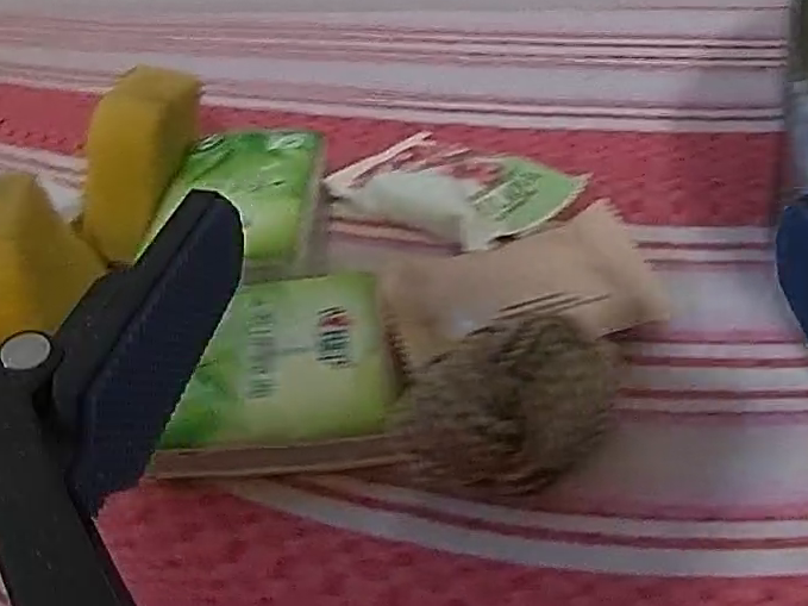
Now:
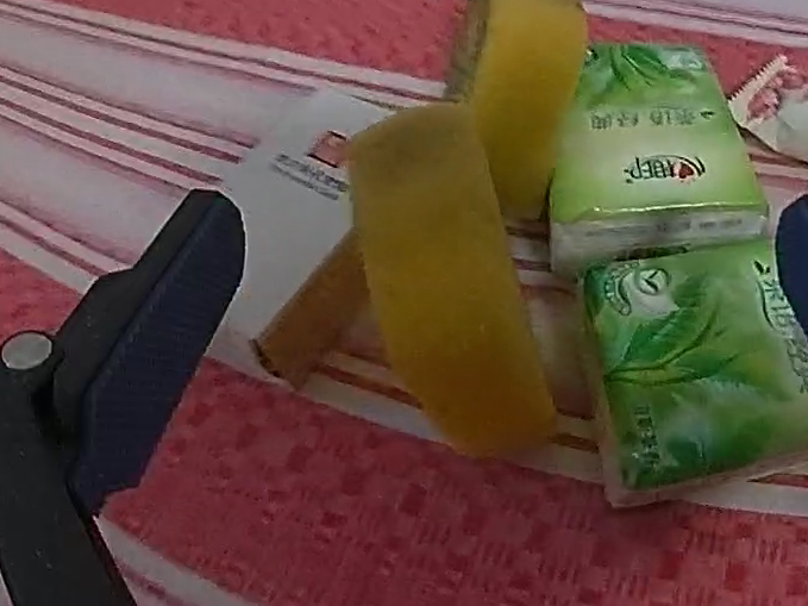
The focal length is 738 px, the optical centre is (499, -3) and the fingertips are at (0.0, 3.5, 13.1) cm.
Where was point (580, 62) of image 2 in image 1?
[188, 148]
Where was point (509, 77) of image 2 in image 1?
[109, 158]
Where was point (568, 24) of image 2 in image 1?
[155, 116]
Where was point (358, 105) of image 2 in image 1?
[73, 192]
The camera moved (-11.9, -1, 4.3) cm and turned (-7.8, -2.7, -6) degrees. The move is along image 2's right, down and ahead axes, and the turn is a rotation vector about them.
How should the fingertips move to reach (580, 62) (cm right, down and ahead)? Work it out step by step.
Match in image 1: (188, 148)
Lens distortion: too large to triangulate
Estimated depth ≈ 17.4 cm
Right of the camera = (x - centre x) · depth / focal length = (580 - 499) · 17.4 / 738 = 1.9 cm
Down from the camera = (y - centre y) · depth / focal length = (62 - (-3)) · 17.4 / 738 = 1.5 cm
From the fingertips = (right, down, depth) - fingertips = (1.9, 1.5, 17.4) - (0.0, 3.5, 13.1) = (1.9, -2.0, 4.3) cm
Would the fingertips close on that exact spot? no
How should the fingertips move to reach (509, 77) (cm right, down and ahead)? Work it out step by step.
Match in image 1: (109, 158)
Lens distortion: too large to triangulate
Estimated depth ≈ 17.3 cm
Right of the camera = (x - centre x) · depth / focal length = (509 - 499) · 17.3 / 738 = 0.2 cm
Down from the camera = (y - centre y) · depth / focal length = (77 - (-3)) · 17.3 / 738 = 1.9 cm
From the fingertips = (right, down, depth) - fingertips = (0.2, 1.9, 17.3) - (0.0, 3.5, 13.1) = (0.2, -1.6, 4.2) cm
Would the fingertips close on that exact spot? no
